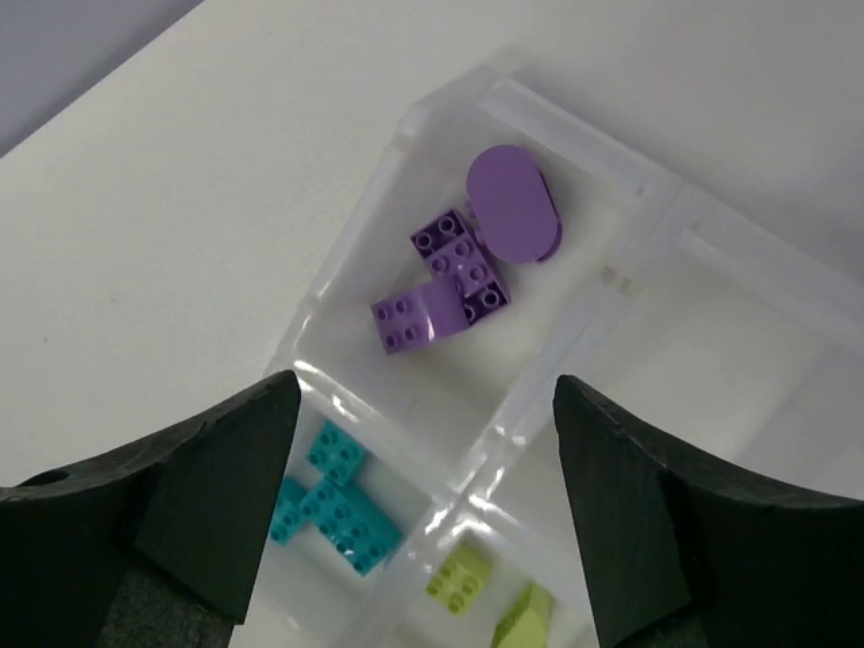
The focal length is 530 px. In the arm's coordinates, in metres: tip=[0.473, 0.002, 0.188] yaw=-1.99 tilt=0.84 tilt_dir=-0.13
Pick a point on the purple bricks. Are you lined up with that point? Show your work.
Purple bricks: at (446, 284)
Spot straight below the gripper: (523, 332)
Gap right in the picture: about -0.040 m
Gap up in the picture: about 0.027 m
Picture right, in the arm's axes = (cos(yaw), sin(yaw)) = (cos(-1.99), sin(-1.99)) = (-0.407, -0.913)
Picture up, in the arm's axes = (-sin(yaw), cos(yaw)) = (0.913, -0.407)
Move = gap right * picture right + gap up * picture up = -0.040 * (-0.407, -0.913) + 0.027 * (0.913, -0.407) = (0.041, 0.026) m
Target = tip + move = (0.473, 0.002) + (0.041, 0.026) = (0.514, 0.028) m
Length of the move = sqrt(0.041^2 + 0.026^2) = 0.049 m
Lined up (within 0.02 m)? 0.049 >= 0.02, so no
